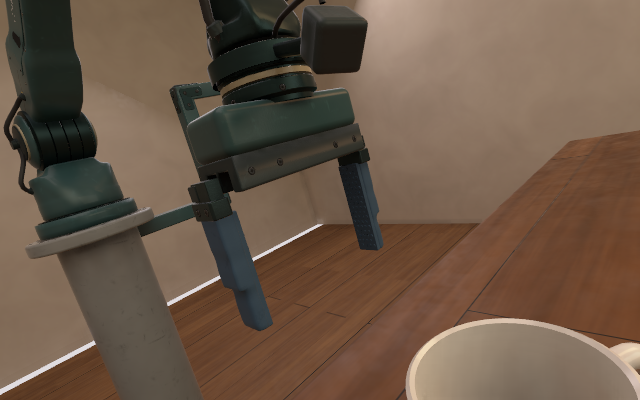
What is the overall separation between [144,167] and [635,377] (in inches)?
121.92

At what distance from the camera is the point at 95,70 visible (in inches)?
102.30

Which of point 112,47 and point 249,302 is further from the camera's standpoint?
point 112,47

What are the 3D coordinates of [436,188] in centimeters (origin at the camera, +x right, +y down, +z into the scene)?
(94.7, -9.3, 278.6)

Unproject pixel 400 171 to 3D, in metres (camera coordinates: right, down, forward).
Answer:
(0.699, -0.247, 2.975)

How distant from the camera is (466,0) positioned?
2.21 meters

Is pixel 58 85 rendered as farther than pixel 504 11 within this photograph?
No

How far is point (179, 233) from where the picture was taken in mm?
2946

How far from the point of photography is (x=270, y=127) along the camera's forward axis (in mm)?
202

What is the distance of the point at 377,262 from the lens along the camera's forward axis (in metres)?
2.44

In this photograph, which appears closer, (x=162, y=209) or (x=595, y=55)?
(x=595, y=55)

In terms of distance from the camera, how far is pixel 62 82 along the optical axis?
0.46 m

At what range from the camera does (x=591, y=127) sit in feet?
6.47

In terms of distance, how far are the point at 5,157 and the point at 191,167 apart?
3.999 ft

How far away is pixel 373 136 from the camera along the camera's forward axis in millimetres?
3056

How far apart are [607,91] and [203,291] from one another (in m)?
3.05

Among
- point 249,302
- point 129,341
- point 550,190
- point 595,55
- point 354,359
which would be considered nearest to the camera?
point 249,302

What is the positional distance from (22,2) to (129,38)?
9.460ft

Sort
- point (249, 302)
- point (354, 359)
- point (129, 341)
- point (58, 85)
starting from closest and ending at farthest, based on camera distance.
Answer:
1. point (249, 302)
2. point (354, 359)
3. point (58, 85)
4. point (129, 341)

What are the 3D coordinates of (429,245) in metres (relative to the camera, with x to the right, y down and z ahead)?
(0.791, 0.329, 2.476)

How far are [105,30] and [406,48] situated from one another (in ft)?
7.62

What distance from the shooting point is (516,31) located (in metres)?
2.08

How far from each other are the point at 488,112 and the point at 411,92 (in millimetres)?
602
